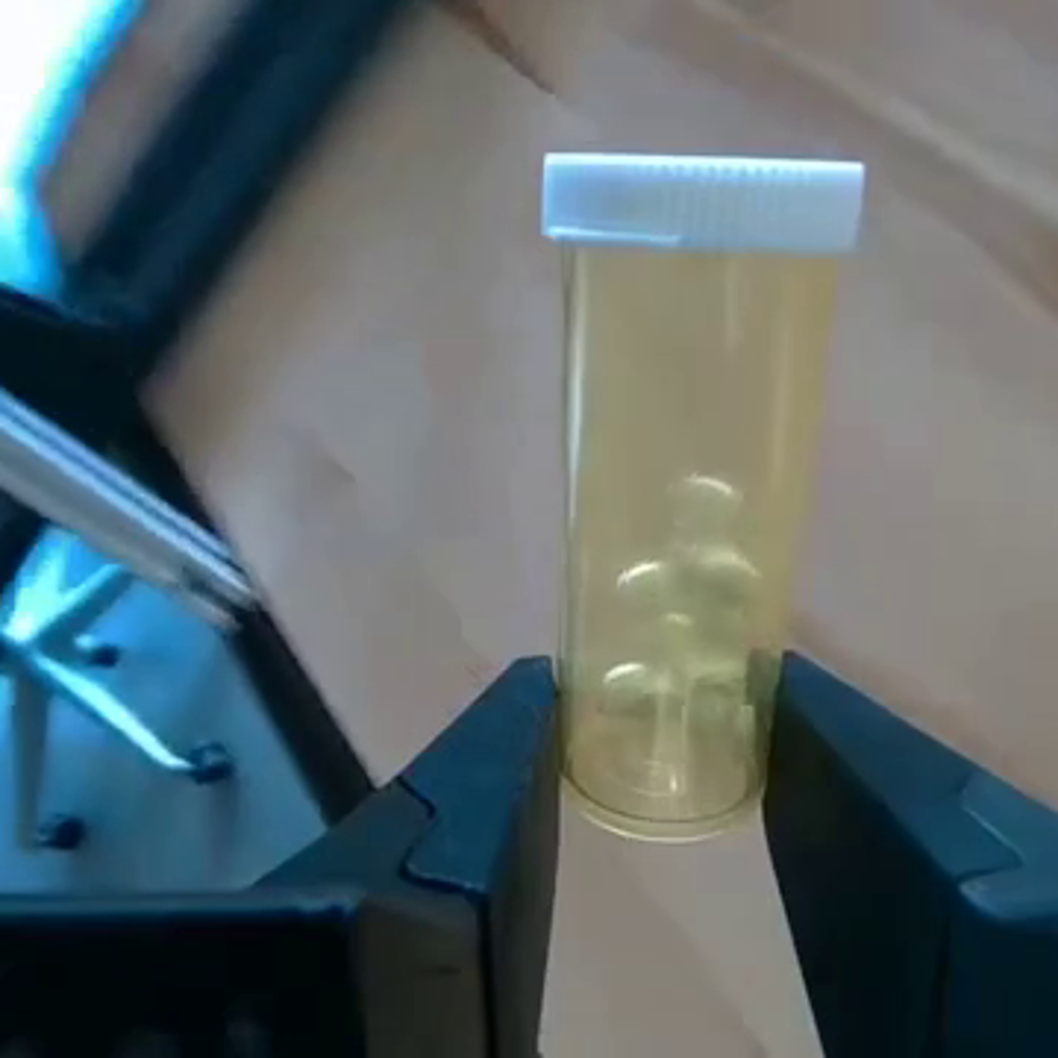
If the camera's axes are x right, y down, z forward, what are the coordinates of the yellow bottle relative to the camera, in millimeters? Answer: (12, -25, 82)
